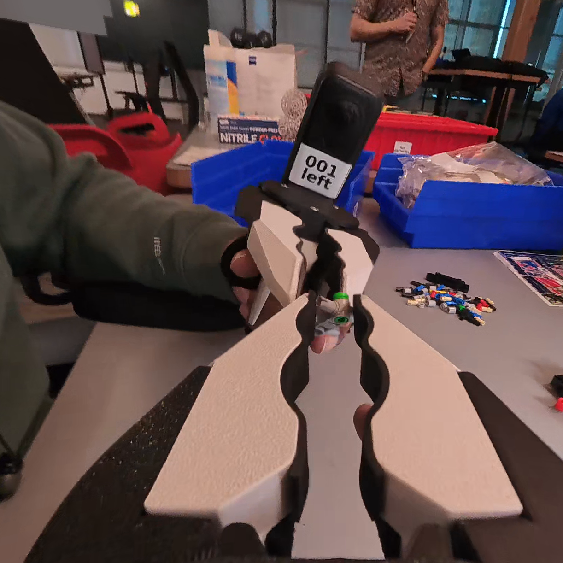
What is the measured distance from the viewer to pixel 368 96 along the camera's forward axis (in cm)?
24.3

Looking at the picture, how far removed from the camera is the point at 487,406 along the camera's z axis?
0.246 feet

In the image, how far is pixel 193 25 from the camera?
499.2 centimetres

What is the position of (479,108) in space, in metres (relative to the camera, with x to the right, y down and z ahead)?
(2.453, -2.080, 4.537)

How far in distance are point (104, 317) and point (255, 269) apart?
0.707 feet

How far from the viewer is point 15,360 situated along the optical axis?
11.15 inches

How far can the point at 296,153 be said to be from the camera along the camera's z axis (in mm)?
277

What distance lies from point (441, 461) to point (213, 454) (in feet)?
0.146

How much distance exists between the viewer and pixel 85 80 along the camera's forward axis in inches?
172.05

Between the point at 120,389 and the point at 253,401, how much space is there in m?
0.243

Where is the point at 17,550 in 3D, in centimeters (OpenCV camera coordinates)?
(-12.9, 13.4, 18.9)

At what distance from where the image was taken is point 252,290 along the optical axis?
0.867ft

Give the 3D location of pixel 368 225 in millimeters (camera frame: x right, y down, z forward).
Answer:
(158, -92, 652)

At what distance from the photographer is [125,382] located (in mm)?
300

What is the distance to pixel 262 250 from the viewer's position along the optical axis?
18.4cm
